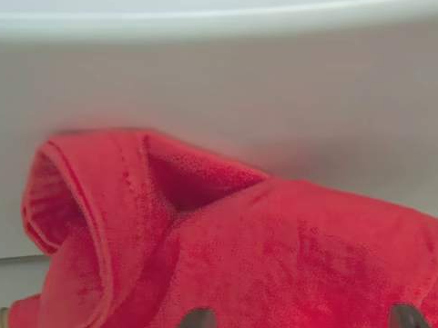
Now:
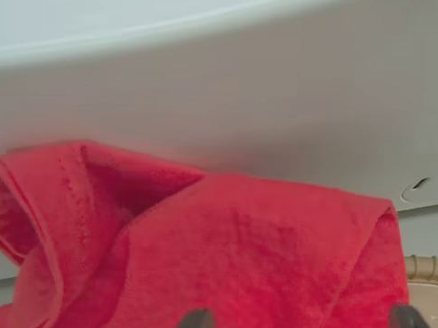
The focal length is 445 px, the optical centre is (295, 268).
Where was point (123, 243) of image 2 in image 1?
[172, 245]
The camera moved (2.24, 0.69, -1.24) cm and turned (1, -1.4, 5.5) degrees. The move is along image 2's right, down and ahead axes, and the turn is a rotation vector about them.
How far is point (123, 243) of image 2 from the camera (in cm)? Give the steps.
In image 1: (172, 245)
Lens distortion: small
Corrected for the turn = (172, 245) rotated by (-1, 1.4, -5.5) degrees = (182, 264)
Disparity in x = 182 - 123 = 59 px
Pixels from centre = 182 - 295 = -113 px
Depth = (focal length · move right - pixels from centre · move ahead) / disparity = (445 · 2.24 - (-113) · (-1.24)) / 59 = (996.8 - 140.12) / 59 = 856.68 / 59 = 14.5 cm
